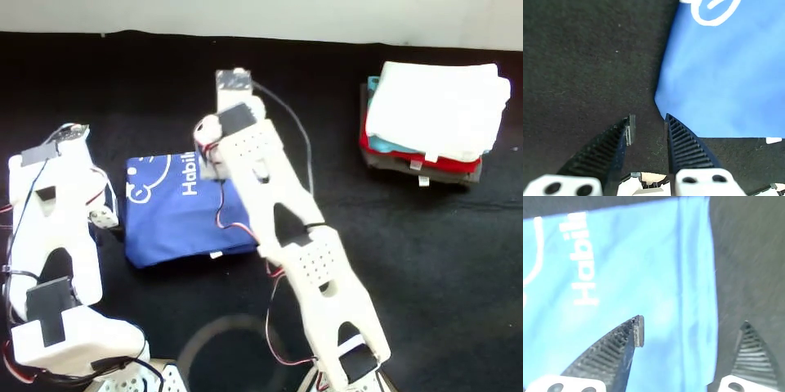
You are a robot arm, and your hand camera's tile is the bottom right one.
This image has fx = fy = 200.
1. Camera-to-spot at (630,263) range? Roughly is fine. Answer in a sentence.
Looking through the camera, the spot at (630,263) is about 17 centimetres away.
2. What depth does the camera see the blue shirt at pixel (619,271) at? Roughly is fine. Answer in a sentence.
In this image, the depth of the blue shirt at pixel (619,271) is roughly 18 centimetres.
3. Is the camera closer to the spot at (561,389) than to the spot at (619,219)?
yes
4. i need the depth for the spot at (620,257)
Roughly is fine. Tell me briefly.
The spot at (620,257) is at a depth of 17 centimetres.
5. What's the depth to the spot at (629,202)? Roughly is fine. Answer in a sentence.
In this image, the depth of the spot at (629,202) is roughly 16 centimetres.
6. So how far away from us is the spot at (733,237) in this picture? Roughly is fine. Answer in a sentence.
The camera sees the spot at (733,237) at a depth of 16 centimetres.
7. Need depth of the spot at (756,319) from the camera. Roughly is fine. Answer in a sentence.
The distance from the camera to the spot at (756,319) is 18 centimetres.
